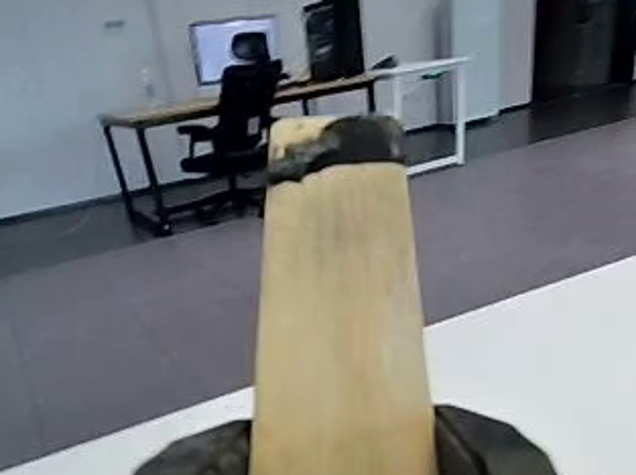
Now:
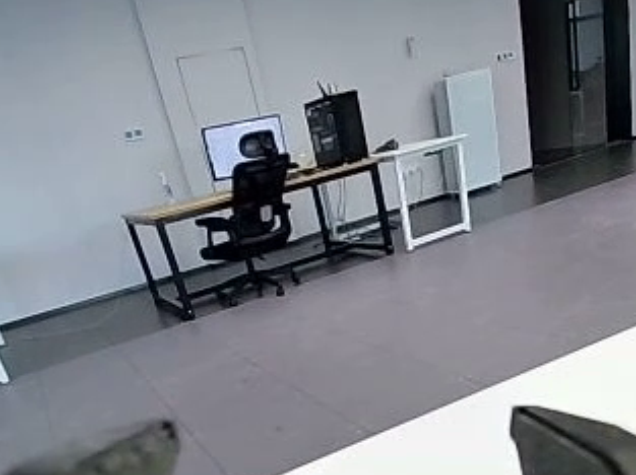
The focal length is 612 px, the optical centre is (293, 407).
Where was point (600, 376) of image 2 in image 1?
out of view
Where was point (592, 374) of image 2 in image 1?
[627, 293]
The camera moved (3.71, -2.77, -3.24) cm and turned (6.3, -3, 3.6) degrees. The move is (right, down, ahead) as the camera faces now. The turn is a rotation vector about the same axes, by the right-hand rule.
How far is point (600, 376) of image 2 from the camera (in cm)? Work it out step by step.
Same point in image 1: out of view, so can't triangulate
Depth by eye: about 51.8 cm
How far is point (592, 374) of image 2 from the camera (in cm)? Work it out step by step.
Same point in image 1: (627, 293)
Lens distortion: small
Corrected for the turn = (627, 293) rotated by (-6.3, 3, -3.6) degrees = (658, 337)
Parallax in x = 658 - 592 = 66 px
Pixels from centre = 658 - 293 = 365 px
Depth = (focal length * move right - pixels from centre * move ahead) / parallax = (612 * 3.71 - 365 * (-3.24)) / 66 = (2270.52 - (-1182.6)) / 66 = 3453.12 / 66 = 52.3 cm
